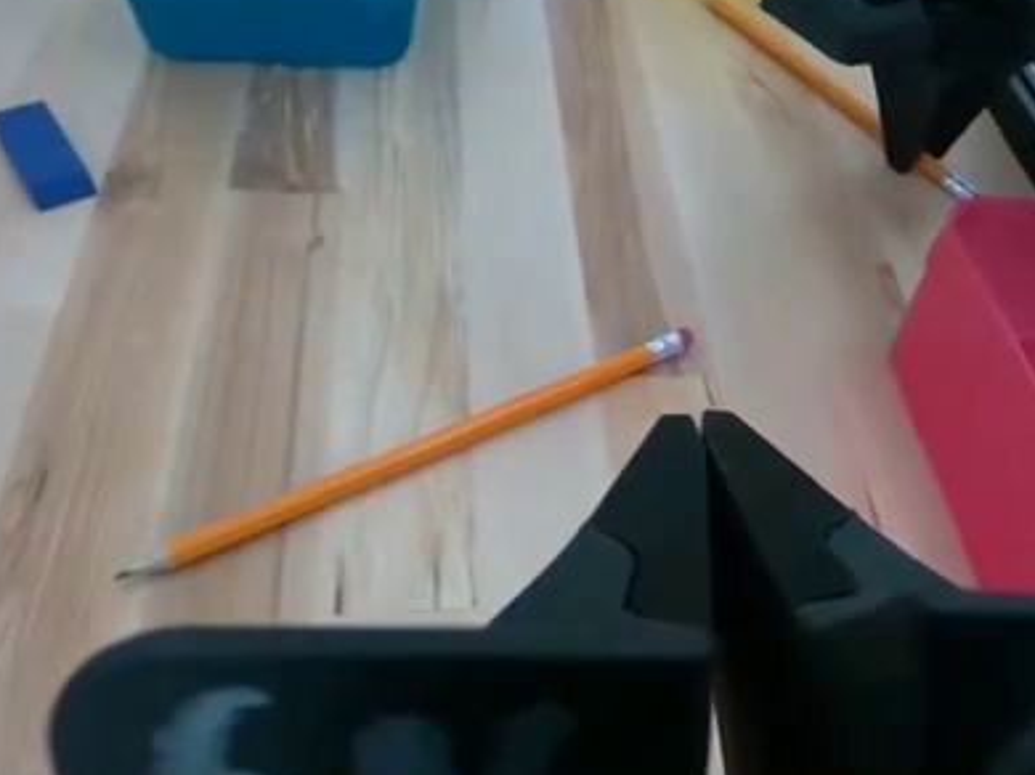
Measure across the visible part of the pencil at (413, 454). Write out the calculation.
Physical size ≈ 19.0 cm
Edge pixels: (118, 578), (693, 337)
Apparent size = sqrt((693 - 118)^2 + (578 - 337)^2) = 623 px
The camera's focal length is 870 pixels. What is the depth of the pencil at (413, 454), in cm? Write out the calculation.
Depth = focal length * physical size / apparent size = 870 * 19.0 / 623 = 26.5 cm
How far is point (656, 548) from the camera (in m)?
0.07
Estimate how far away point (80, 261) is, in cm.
29.0
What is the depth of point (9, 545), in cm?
22.9
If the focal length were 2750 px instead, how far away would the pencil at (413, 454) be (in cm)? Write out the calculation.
Depth = focal length * physical size / apparent size = 2750 * 19.0 / 623 = 83.9 cm
